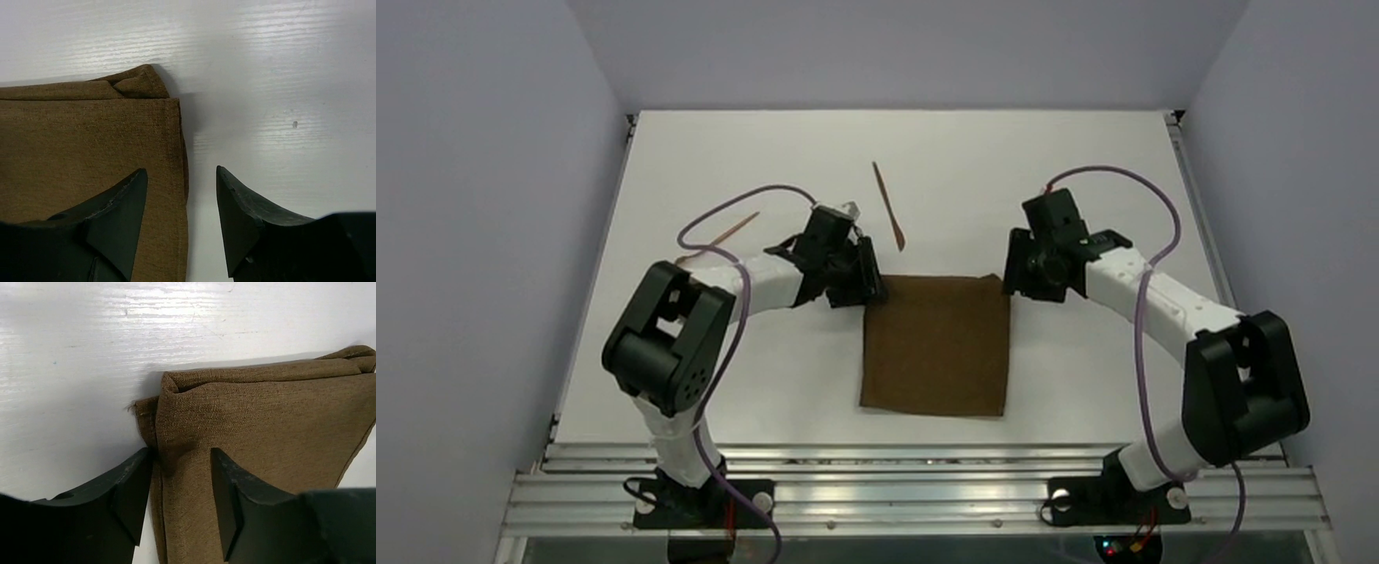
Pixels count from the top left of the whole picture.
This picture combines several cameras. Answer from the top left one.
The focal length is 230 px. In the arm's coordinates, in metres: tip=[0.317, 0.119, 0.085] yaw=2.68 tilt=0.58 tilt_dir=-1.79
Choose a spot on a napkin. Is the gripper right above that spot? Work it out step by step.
Napkin: pixel (76, 141)
Where the gripper would land: (193, 143)
Gap right in the image ≈ -0.103 m
Gap up in the image ≈ 0.005 m
Image right, in the arm's axes = (cos(yaw), sin(yaw)) = (cos(2.68), sin(2.68)) = (-0.895, 0.445)
Image up, in the arm's axes = (-sin(yaw), cos(yaw)) = (-0.445, -0.895)
Move = gap right * image right + gap up * image up = -0.103 * (-0.895, 0.445) + 0.005 * (-0.445, -0.895) = (0.090, -0.050) m
New position = tip + move = (0.317, 0.119) + (0.090, -0.050) = (0.407, 0.069) m
Length of the move = sqrt(0.090^2 + (-0.050)^2) = 0.103 m
Lined up (within 0.02 m)? 0.103 >= 0.02, so no
